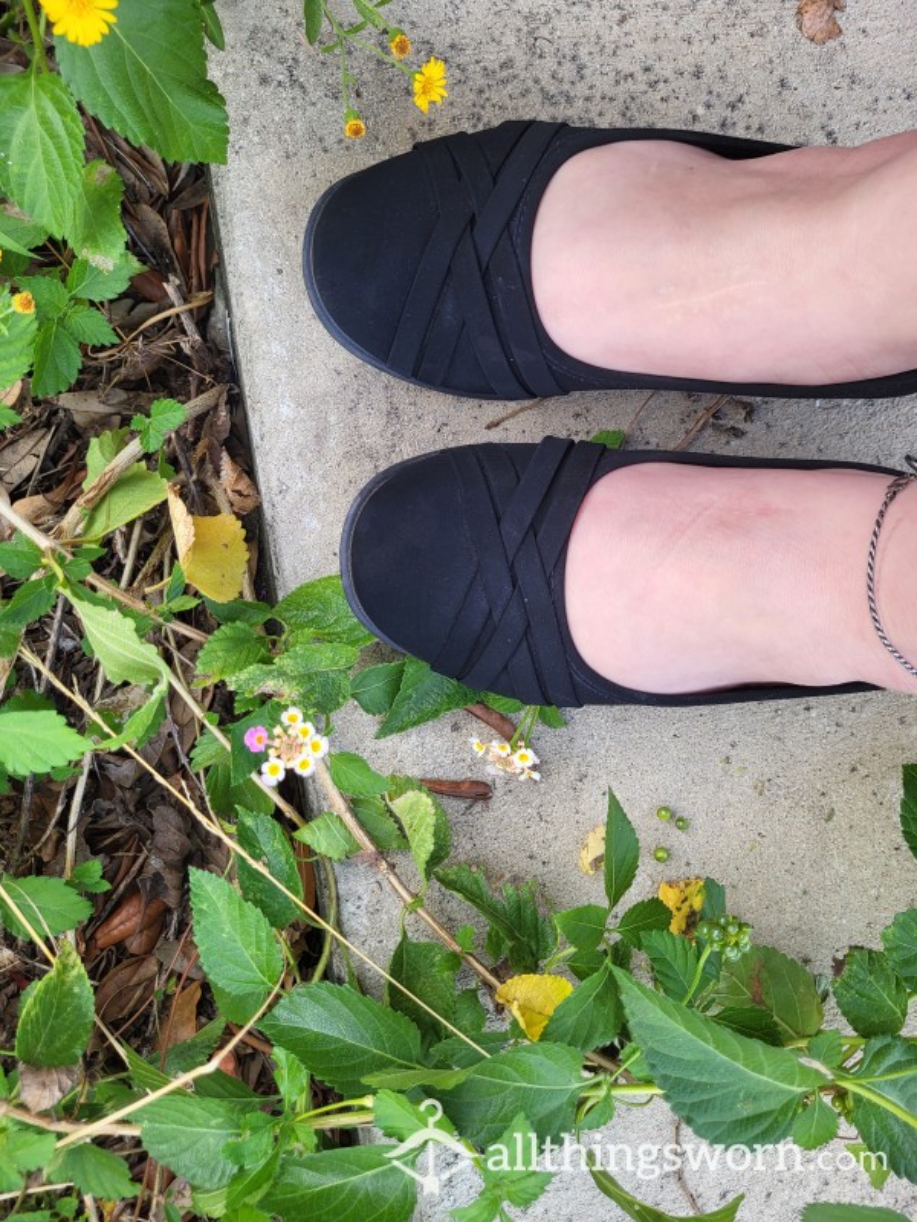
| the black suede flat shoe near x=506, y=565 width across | 9.6 cm. |
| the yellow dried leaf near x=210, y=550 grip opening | 2.8 cm. |
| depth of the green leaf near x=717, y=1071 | 45.6 cm. |
